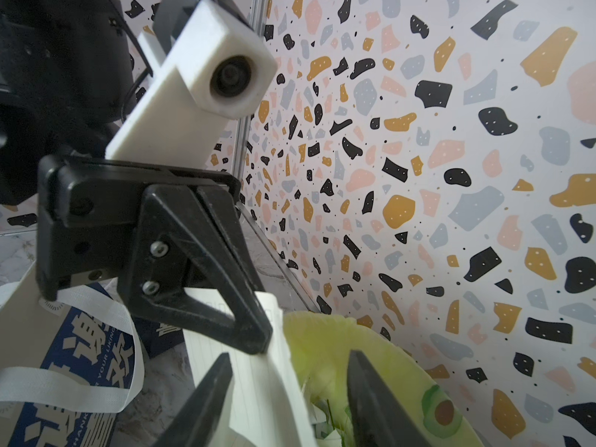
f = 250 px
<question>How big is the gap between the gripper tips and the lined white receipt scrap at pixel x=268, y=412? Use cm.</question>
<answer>2.3 cm</answer>
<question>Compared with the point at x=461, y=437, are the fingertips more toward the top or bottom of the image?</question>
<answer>top</answer>
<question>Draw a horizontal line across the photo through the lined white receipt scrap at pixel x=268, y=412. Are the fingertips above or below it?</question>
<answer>above</answer>
